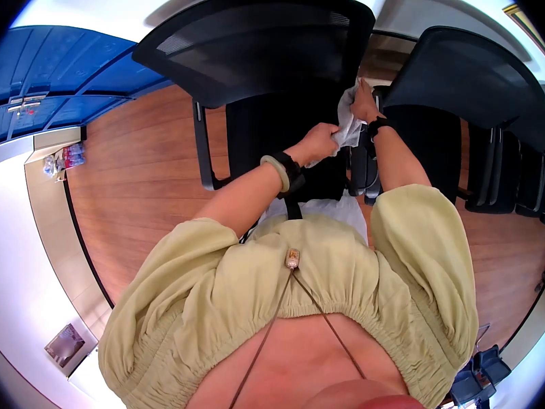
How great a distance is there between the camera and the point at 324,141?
38.7 centimetres

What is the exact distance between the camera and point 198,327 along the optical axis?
0.145m

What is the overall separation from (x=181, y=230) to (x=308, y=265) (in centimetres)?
15.5

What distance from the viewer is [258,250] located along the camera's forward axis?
0.744 feet

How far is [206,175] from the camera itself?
2.320ft

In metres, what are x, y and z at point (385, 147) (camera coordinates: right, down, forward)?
(0.213, -0.108, 0.344)

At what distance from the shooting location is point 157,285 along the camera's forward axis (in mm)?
162

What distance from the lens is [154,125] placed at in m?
1.303

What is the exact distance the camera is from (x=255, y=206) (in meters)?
0.347

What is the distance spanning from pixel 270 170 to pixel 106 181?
1942 mm

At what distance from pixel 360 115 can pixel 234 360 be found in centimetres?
51.5

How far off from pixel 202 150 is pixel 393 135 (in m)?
0.585

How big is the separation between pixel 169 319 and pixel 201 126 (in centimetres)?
64.1

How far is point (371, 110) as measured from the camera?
40.5cm

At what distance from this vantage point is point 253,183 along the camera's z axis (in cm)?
34.0

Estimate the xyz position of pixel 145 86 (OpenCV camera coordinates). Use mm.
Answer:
(-973, -923, 1206)

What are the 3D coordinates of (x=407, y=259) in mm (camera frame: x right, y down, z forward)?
(144, 57, 183)

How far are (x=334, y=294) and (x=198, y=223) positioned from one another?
0.181 meters
